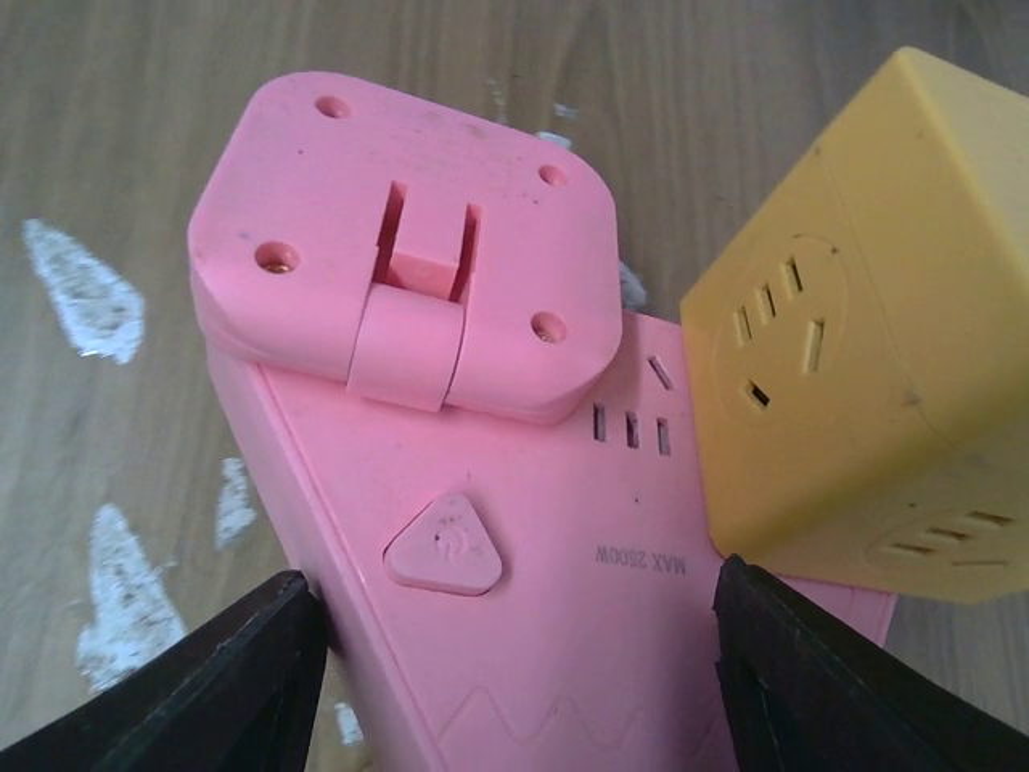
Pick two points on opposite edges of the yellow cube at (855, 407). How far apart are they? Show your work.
Physical span ≈ 7.4 cm
Opposite edges: (855, 97), (855, 583)
Apparent span = 583 - 97 = 486 px
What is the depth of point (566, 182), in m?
0.114
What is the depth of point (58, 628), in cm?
11.8
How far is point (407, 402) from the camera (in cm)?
9.3
